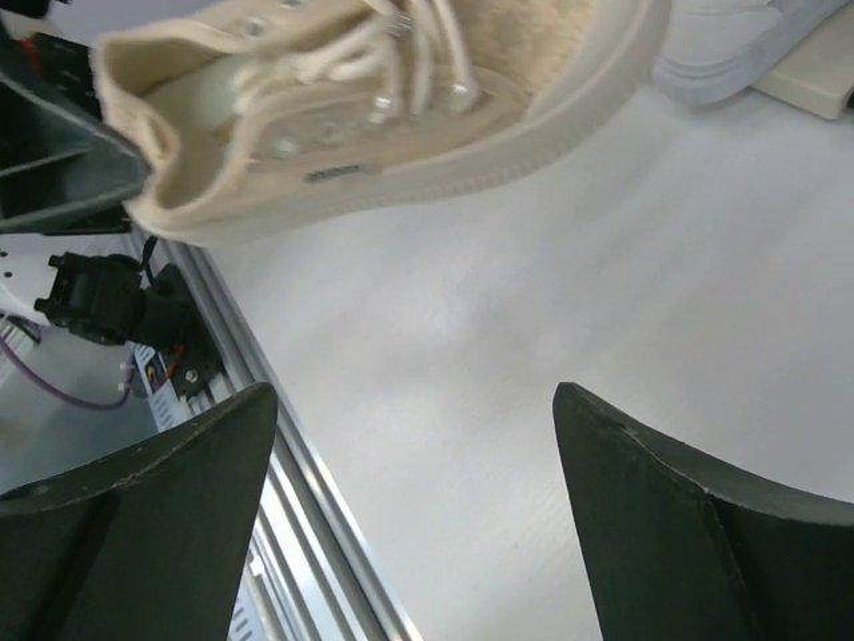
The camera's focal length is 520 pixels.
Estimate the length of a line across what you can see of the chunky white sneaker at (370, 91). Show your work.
Real span ~ 20.6 cm
Edges: (133, 141), (664, 30)
Span in pixels = sqrt((664 - 133)**2 + (141 - 30)**2) = 542 px
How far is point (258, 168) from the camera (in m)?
0.196
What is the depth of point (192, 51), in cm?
18.8
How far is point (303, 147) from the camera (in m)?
0.193
